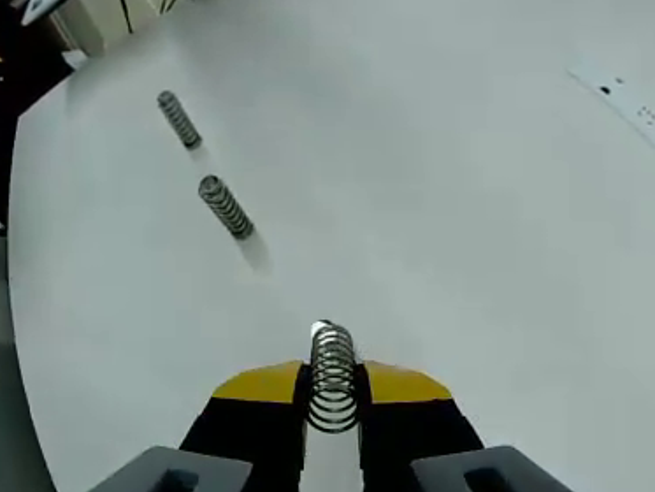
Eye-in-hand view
Prompt: For this image, determine the depth of the surface at x=589, y=64. Use cm. Digits only.
Response: 27.5

Prompt: Assess if the surface at x=487, y=58 is at a larger distance from the camera than the surface at x=90, y=390. Reply YES or NO.
Response: YES

Prompt: Is the surface at x=243, y=144 nearer to the point the photo was taken from than the surface at x=85, y=362? Reply YES or NO.
Response: NO

Prompt: Measure how much further back the surface at x=395, y=62 is relative to the surface at x=573, y=362. Use cm. Digits only.
Response: 12.3

Prompt: Quick check: how far is the surface at x=395, y=62 from the surface at x=85, y=362, in cm? Digits only.
Response: 36.0

